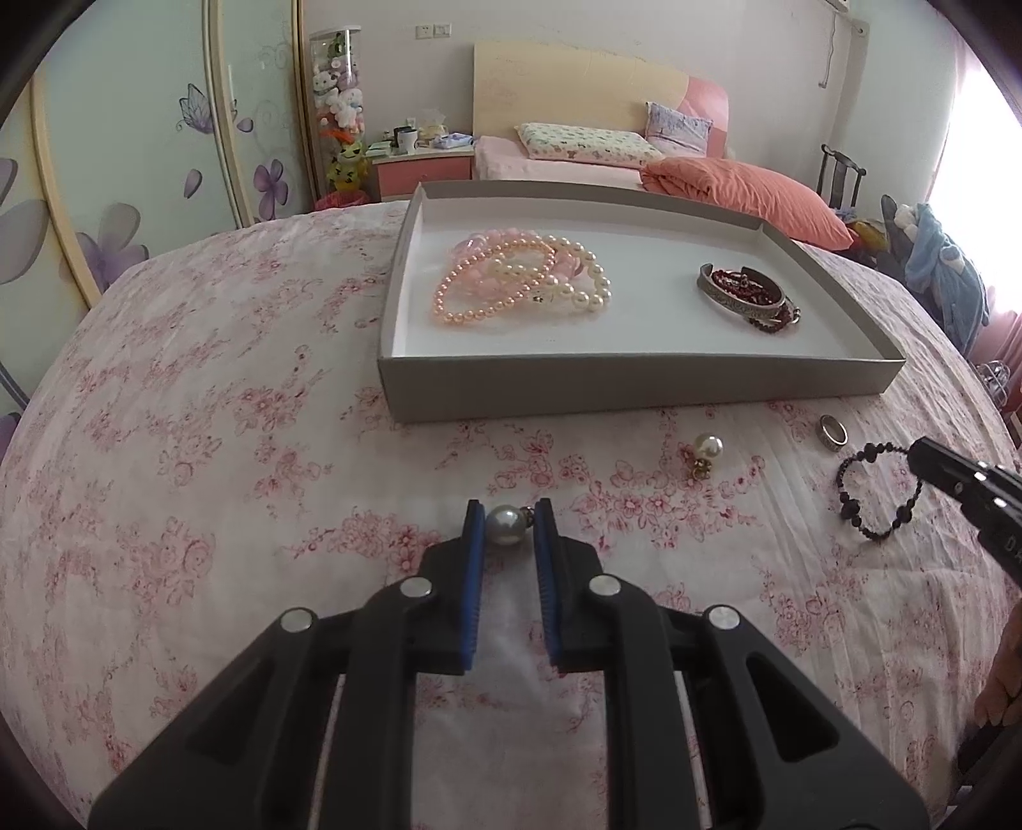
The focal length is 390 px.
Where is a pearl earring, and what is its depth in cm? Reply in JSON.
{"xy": [507, 524], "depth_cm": 12.1}
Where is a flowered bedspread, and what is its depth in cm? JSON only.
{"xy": [191, 447], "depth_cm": 13.9}
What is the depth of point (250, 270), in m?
0.24
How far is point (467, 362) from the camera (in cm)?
13.2
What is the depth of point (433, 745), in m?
0.08
